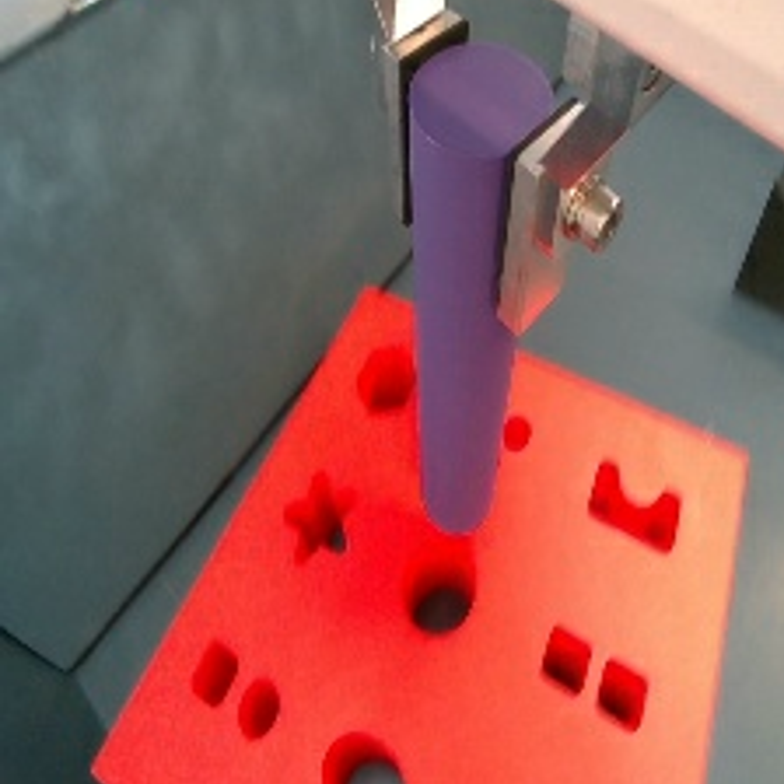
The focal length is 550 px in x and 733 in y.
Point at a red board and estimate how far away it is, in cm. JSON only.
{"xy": [586, 656], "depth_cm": 24.7}
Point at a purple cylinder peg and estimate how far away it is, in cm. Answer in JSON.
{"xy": [470, 106], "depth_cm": 12.1}
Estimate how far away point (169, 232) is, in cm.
33.1
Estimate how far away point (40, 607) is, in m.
0.289
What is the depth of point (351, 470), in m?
0.290
